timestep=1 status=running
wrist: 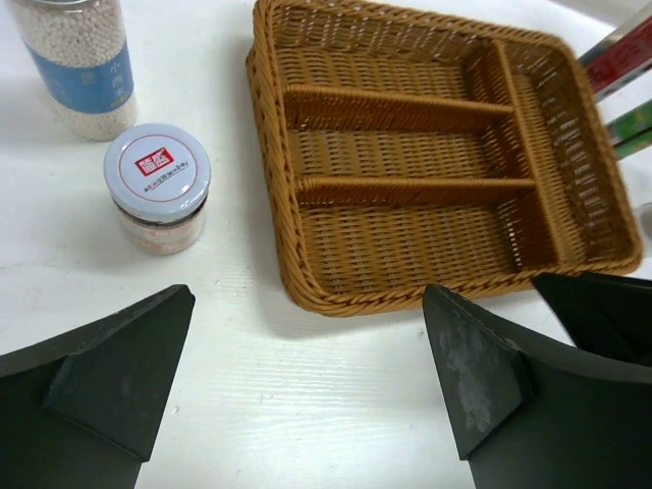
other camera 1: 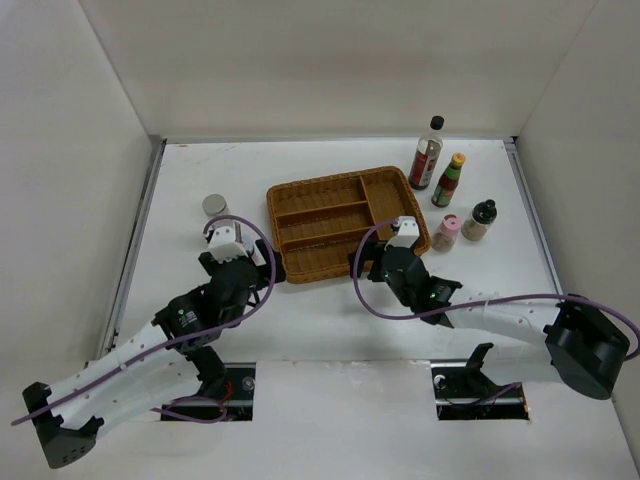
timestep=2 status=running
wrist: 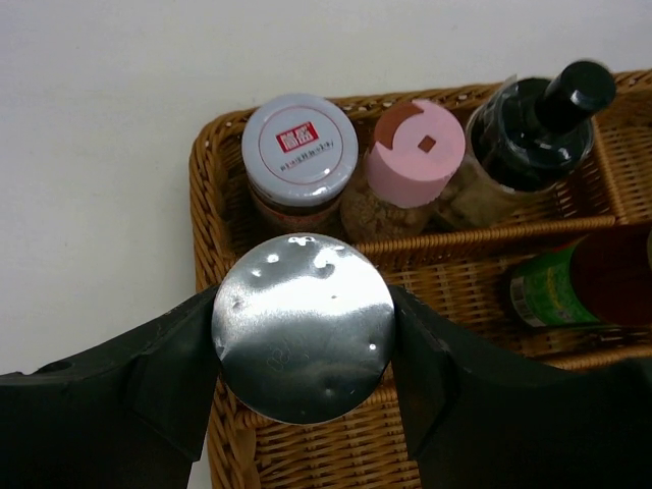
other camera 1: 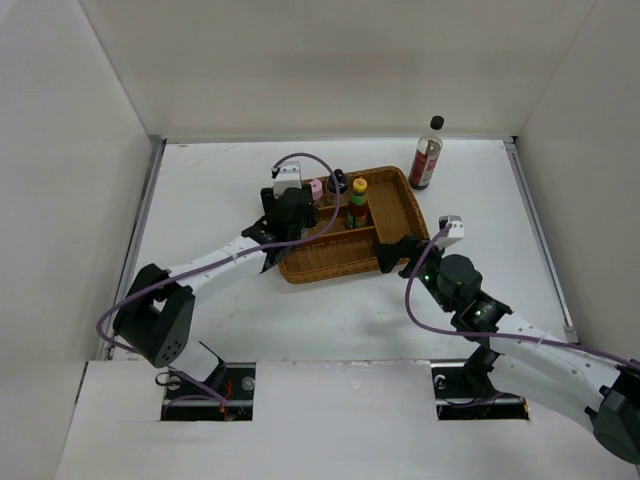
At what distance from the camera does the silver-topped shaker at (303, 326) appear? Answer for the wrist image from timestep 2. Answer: Approximately 0.115 m
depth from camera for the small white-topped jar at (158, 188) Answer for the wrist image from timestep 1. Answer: Approximately 0.236 m
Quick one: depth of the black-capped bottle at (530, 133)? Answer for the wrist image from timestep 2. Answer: Approximately 0.197 m
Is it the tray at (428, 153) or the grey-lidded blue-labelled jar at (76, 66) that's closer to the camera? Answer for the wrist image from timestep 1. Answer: The grey-lidded blue-labelled jar
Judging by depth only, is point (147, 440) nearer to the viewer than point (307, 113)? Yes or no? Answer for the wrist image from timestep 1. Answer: Yes
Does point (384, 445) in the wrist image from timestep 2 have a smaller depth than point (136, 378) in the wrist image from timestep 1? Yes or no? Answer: No
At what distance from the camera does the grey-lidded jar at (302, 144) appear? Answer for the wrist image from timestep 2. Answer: Approximately 0.208 m
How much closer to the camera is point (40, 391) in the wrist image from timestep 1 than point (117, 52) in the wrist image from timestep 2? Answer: 0.264 m
